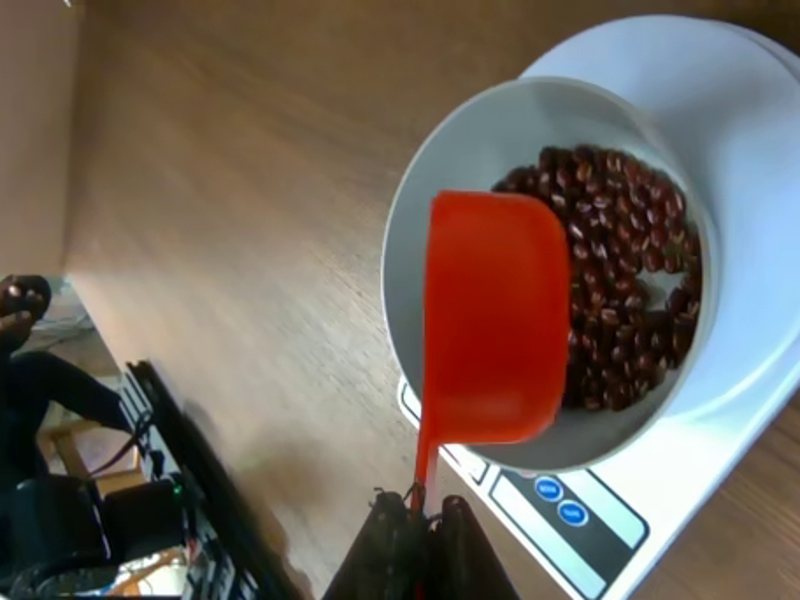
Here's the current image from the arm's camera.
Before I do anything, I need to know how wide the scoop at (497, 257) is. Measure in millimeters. That'd be about 26 millimeters.
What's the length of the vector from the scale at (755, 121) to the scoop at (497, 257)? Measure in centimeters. Looks like 11.5 centimeters.
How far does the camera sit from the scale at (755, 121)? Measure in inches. 6.6 inches.
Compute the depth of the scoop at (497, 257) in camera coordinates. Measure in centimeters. About 10.2 centimeters.
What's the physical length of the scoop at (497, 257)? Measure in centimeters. close to 4.7 centimeters
